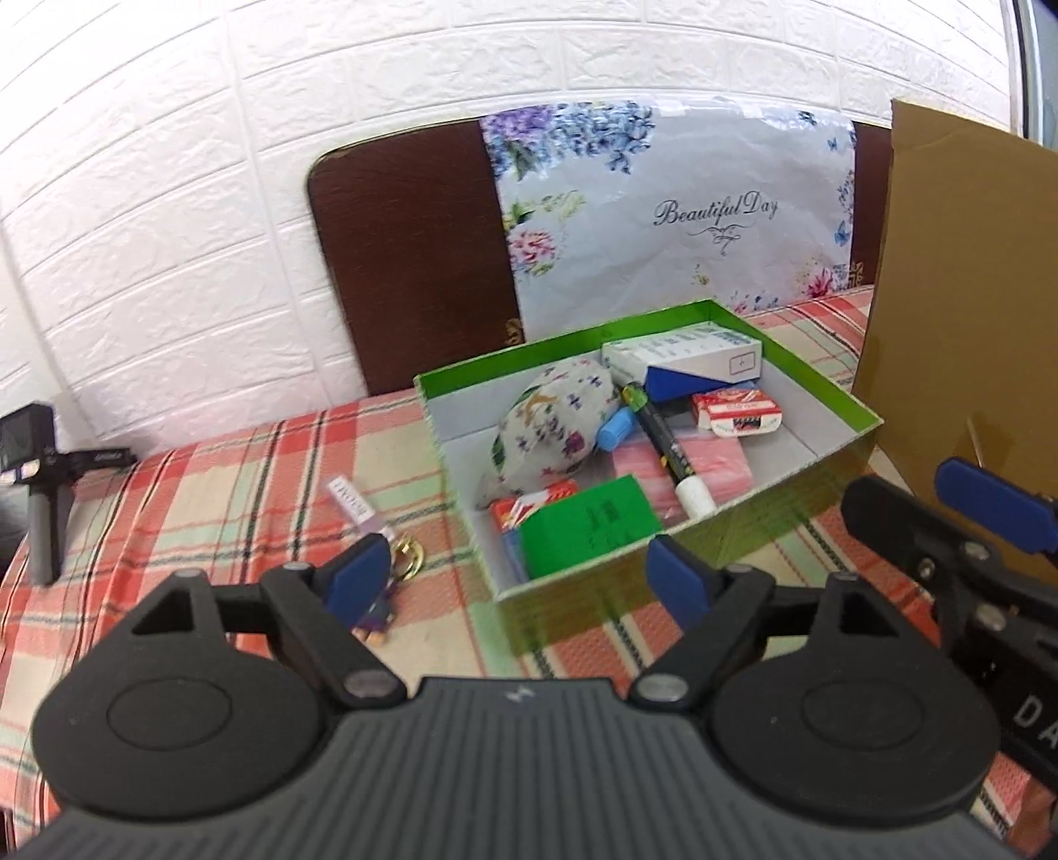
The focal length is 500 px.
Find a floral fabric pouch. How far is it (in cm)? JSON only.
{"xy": [550, 423], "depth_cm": 28.4}
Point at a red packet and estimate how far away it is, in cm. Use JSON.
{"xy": [738, 410], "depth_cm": 32.5}
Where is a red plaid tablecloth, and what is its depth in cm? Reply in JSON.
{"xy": [199, 482], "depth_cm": 41.1}
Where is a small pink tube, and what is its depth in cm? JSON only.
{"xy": [354, 505], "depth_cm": 35.1}
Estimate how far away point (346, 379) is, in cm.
50.2
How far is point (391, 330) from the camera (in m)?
0.467
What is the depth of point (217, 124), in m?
0.320
